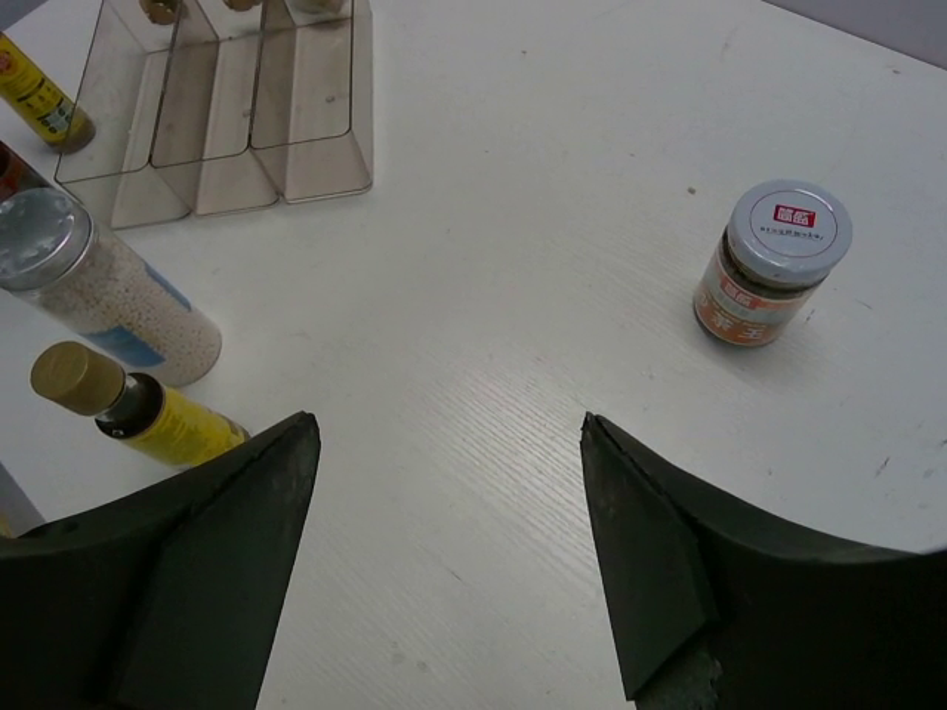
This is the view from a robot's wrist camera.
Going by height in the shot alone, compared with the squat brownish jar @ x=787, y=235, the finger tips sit lower.
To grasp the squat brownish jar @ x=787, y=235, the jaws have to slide right.
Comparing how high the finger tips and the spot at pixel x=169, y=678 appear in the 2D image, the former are higher.
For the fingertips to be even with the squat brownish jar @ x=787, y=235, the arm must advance 16.3 cm.
